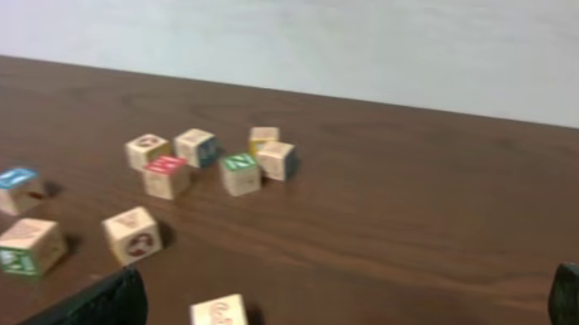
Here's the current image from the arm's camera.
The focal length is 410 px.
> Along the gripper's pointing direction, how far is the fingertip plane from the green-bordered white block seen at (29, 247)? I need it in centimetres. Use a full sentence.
Measured along the approach axis, the fingertips are short of the green-bordered white block seen at (29, 247) by 16.6 centimetres.
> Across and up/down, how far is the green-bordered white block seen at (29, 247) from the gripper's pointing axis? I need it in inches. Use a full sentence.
To line the gripper up with the green-bordered white block seen at (29, 247) in its own frame, it should move 9.0 inches left and 4.5 inches down.
